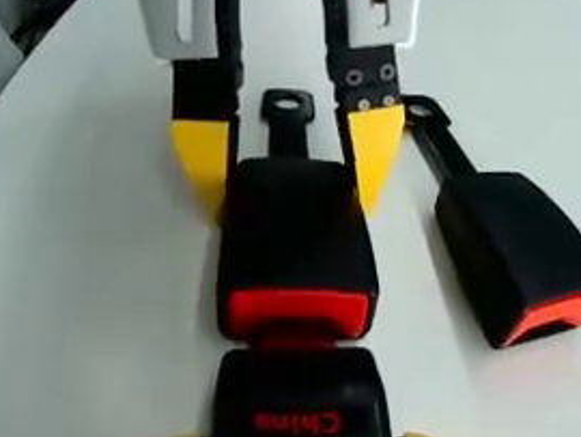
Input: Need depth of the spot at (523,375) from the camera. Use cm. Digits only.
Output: 14.4
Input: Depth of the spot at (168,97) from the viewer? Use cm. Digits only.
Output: 24.7
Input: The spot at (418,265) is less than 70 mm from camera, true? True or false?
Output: false
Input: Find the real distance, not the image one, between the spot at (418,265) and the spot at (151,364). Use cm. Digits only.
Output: 10.7
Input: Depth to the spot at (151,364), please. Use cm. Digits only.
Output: 14.3
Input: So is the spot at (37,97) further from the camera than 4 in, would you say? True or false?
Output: true
